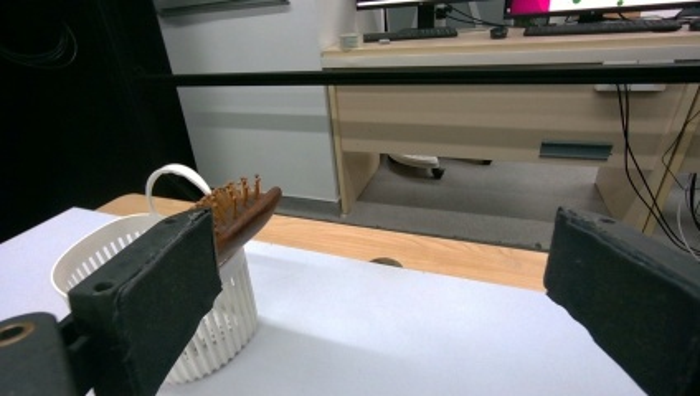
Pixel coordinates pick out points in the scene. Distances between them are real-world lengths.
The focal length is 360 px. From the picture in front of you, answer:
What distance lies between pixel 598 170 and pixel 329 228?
1.726 m

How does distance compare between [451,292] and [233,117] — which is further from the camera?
[233,117]

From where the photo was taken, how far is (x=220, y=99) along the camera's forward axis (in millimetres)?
1618

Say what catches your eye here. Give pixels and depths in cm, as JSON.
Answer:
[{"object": "basket", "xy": [215, 330], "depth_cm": 29.3}]

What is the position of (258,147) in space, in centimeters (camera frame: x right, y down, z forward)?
(-42.3, -23.3, 167.3)

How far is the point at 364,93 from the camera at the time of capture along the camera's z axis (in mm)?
1405

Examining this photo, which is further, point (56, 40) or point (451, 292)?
point (56, 40)

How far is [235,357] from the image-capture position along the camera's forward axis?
32.2cm

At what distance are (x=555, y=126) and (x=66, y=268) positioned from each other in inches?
53.48

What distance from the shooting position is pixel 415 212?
1655 millimetres

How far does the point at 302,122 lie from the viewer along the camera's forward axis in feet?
5.037

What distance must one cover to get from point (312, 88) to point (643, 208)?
1312mm

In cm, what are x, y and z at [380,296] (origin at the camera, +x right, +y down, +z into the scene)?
(3.3, 10.3, 37.5)

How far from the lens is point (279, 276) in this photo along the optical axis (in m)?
0.416

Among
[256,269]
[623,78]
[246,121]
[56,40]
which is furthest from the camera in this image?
[246,121]

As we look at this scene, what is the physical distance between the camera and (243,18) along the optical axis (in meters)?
1.387

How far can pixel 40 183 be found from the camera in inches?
50.56

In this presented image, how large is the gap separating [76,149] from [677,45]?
77.75 inches
